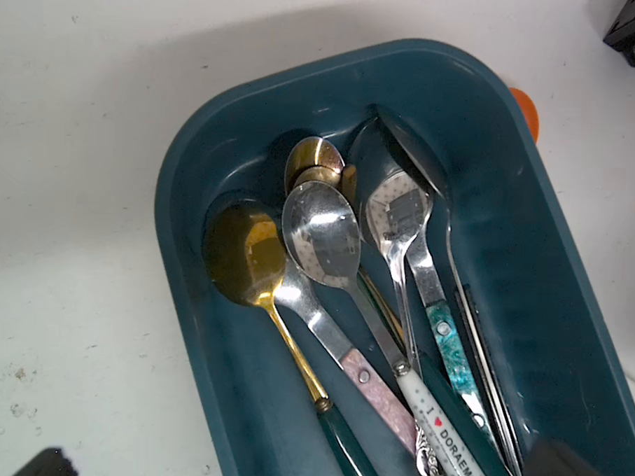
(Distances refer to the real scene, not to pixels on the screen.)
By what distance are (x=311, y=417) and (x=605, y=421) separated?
13.4cm

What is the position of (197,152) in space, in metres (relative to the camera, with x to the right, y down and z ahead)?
(-0.051, -0.034, 0.197)

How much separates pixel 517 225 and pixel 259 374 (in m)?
0.145

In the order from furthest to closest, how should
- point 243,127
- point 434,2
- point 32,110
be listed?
1. point 434,2
2. point 32,110
3. point 243,127

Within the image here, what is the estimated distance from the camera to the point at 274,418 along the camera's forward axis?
0.243 metres

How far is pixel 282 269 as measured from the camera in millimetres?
232

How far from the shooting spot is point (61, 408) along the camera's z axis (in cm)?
22.7

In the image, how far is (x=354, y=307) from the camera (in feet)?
0.838

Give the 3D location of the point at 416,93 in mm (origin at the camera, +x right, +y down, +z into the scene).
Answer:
(49, -68, 232)

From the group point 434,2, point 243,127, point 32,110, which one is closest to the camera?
point 243,127

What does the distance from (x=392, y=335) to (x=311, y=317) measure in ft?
0.140

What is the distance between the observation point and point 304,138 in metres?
0.249

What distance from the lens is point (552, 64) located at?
293 mm

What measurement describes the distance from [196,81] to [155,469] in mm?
186

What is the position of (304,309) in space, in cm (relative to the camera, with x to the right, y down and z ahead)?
(-0.7, 3.2, 23.8)

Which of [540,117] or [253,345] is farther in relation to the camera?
[540,117]

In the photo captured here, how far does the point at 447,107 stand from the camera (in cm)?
23.2

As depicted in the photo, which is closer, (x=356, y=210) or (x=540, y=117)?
(x=356, y=210)

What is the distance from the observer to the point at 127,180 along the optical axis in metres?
0.241

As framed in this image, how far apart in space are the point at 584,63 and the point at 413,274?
0.178 meters

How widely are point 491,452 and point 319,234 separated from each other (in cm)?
13.1

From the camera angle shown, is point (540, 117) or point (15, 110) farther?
point (540, 117)

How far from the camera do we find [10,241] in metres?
0.229
